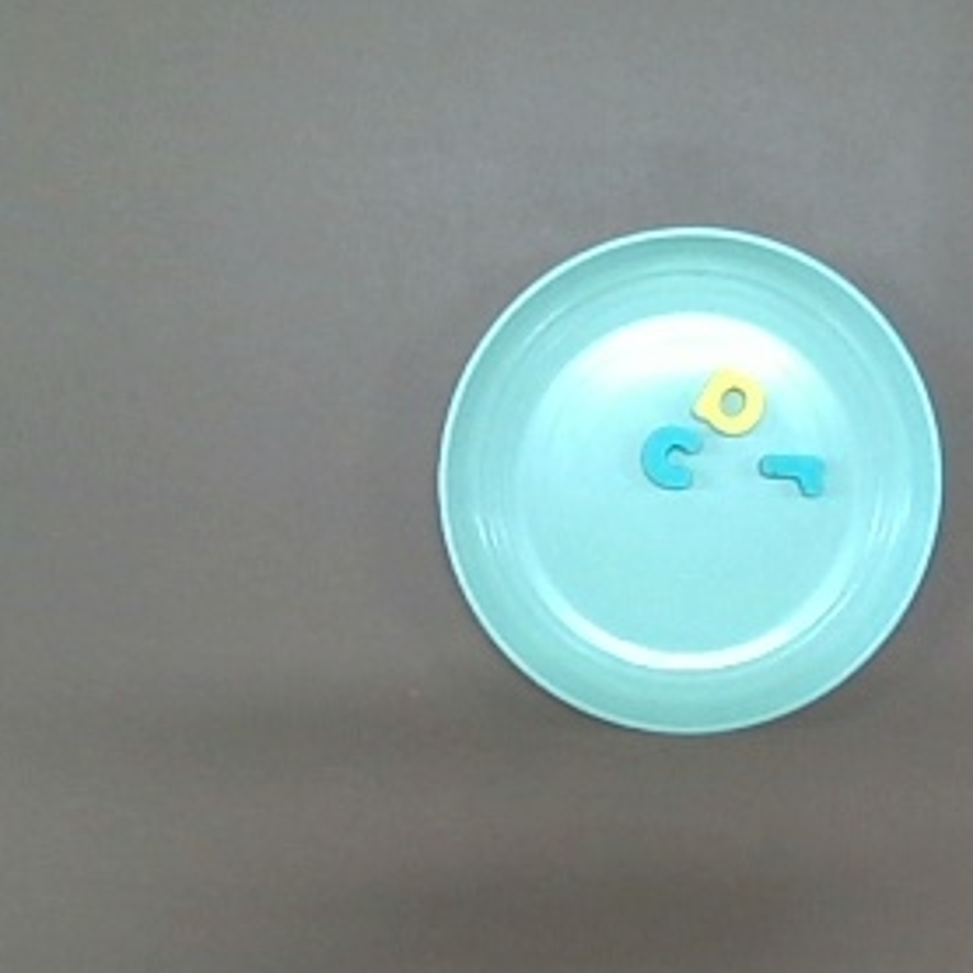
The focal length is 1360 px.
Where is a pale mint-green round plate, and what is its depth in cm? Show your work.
Location: (694, 435)
Opposite edges: (691, 229), (691, 729)
Span in pixels = 729 − 229 = 500 px
Actual span ≈ 19.6 cm
Depth = focal length × actual span / span in pixels = 1360 × 19.6 / 500 = 53.3 cm
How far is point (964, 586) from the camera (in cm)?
56.6
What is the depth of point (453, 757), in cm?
57.7
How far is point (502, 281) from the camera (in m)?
0.540
